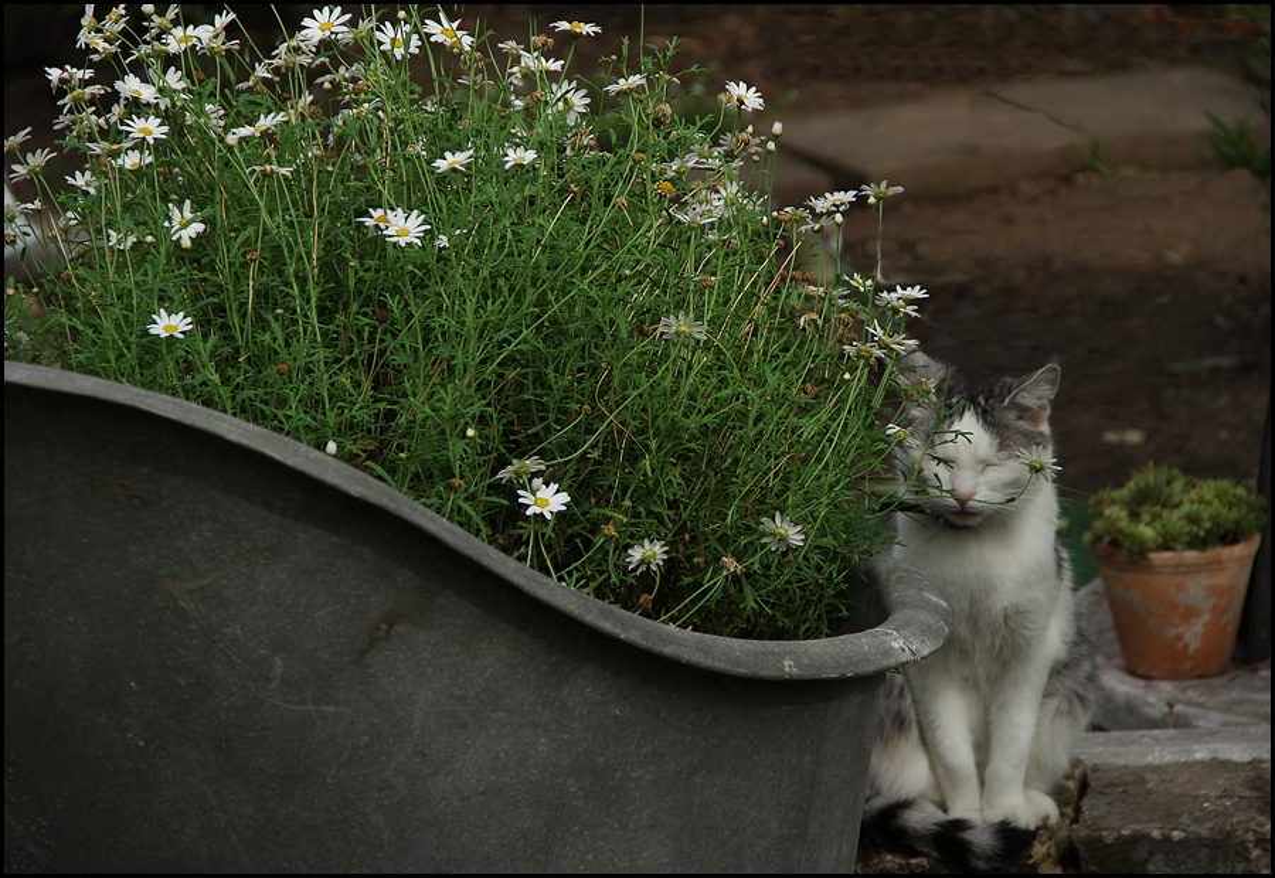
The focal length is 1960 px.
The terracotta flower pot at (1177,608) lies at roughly 5.1 ft from the camera.
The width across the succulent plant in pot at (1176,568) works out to 0.4 ft.
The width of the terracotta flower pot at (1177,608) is 0.4 ft.
